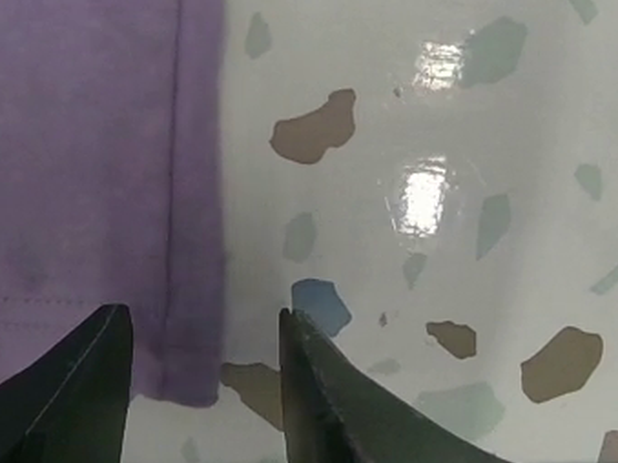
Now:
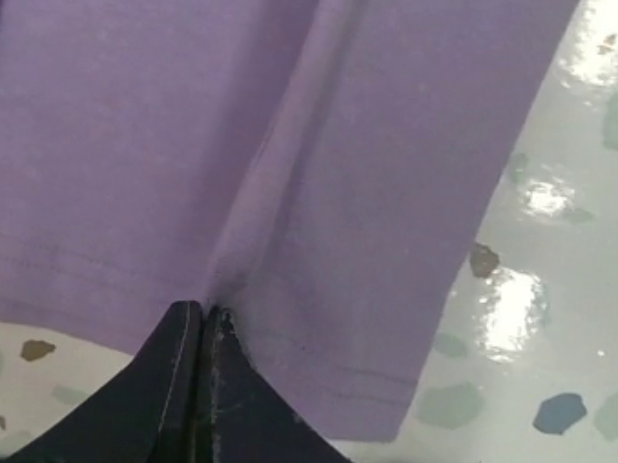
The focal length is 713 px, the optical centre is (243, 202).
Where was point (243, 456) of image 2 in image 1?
on the gripper
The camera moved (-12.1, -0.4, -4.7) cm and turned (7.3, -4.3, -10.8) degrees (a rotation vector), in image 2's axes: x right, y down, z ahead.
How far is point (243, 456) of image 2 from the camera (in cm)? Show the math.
Match in image 1: it moves with the camera, so can't triangulate
Estimated depth ≈ 7.4 cm
